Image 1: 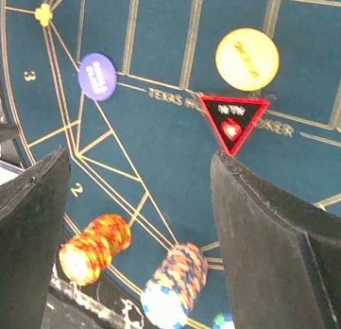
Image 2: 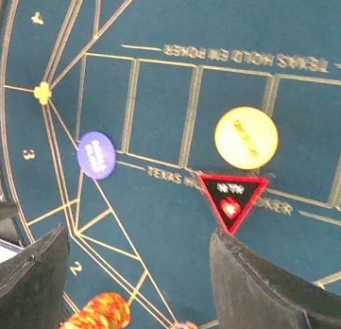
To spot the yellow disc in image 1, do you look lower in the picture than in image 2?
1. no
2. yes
1.
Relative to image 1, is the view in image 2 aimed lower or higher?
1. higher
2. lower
1.
